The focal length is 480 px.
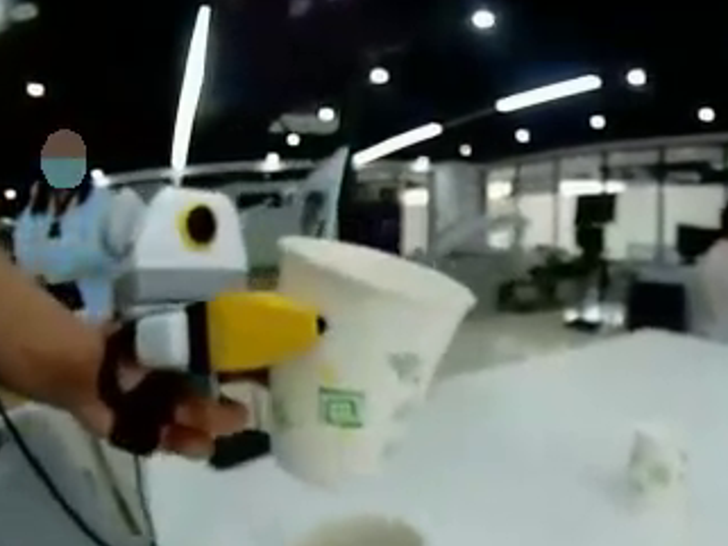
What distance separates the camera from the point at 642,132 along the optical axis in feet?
16.884

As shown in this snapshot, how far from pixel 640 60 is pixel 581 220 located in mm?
1845

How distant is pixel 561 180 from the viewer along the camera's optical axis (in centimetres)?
565.4

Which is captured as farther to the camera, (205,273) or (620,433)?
(620,433)

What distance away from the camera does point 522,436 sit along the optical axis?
563 mm

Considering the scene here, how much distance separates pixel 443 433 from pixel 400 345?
0.487m

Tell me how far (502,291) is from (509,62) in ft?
9.071

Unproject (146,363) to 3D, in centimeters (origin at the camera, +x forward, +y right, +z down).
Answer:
(19.7, -10.0, 3.4)

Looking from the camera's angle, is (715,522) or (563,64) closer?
(715,522)

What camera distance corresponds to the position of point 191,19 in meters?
3.351

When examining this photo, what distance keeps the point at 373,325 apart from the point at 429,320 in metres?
0.019

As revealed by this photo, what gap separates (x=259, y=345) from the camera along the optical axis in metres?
0.162

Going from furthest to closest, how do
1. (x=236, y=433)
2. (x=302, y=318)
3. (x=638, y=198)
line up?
(x=638, y=198) → (x=236, y=433) → (x=302, y=318)

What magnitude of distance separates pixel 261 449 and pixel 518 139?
234.60 inches

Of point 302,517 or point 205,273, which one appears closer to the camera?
point 205,273

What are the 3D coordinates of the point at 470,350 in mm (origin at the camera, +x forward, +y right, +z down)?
(4231, 962, 698)

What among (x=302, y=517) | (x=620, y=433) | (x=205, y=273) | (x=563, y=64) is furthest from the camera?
(x=563, y=64)

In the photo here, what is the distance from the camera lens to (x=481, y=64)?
447.9 centimetres

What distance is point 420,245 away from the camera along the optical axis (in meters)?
6.059

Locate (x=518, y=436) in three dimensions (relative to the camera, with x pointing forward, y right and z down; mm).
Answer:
(565, 193, 209)

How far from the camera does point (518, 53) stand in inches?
162.32

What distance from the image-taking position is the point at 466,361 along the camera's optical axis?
12.668 feet

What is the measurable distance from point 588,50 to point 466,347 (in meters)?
3.053
